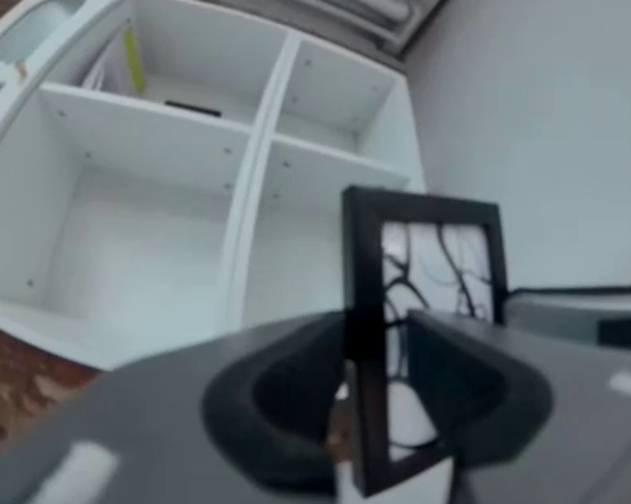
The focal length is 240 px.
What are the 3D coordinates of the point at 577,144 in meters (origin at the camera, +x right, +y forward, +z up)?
(0.611, 0.325, 0.223)

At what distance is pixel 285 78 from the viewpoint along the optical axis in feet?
1.202

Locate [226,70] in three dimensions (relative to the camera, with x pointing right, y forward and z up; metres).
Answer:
(-0.249, 0.503, 0.434)

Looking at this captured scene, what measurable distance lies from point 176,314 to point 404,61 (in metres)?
1.498

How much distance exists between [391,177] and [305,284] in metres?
0.294

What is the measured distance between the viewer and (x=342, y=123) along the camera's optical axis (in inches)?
25.30

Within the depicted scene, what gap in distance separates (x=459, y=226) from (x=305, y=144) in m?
0.283

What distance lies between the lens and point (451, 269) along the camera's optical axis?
5.10 inches

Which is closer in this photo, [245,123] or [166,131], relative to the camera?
[166,131]

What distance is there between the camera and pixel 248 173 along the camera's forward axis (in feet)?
1.026

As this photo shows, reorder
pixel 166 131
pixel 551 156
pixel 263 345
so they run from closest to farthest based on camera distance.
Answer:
pixel 263 345 < pixel 166 131 < pixel 551 156

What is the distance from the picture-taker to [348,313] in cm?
12.4

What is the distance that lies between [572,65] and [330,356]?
2.733 ft

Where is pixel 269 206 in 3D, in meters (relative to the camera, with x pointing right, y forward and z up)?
(-0.107, 0.560, 0.100)

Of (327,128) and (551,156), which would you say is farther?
(327,128)

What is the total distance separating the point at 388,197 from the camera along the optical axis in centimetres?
12.1

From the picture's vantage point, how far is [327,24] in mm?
842

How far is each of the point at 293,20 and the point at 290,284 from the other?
3.753 ft

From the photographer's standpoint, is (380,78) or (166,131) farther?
(380,78)

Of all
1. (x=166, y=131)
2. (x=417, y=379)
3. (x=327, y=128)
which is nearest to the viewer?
(x=417, y=379)

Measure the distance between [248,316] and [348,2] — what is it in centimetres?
123.9

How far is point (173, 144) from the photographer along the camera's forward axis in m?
0.359

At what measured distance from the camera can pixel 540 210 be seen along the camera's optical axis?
440 millimetres
